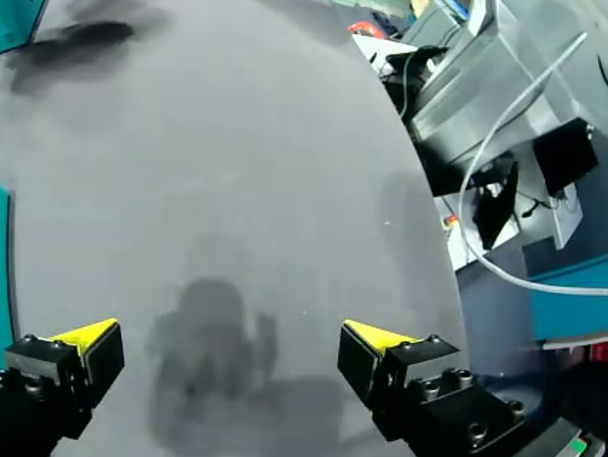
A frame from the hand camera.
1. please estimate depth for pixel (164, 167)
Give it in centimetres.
Approximately 32.3 centimetres.
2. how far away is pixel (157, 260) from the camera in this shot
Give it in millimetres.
Approximately 295 millimetres.
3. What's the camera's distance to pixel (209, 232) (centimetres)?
Approximately 32.5 centimetres.
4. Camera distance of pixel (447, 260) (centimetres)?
Approximately 45.8 centimetres.
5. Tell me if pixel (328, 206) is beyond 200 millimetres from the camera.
Yes.
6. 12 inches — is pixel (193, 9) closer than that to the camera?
No.
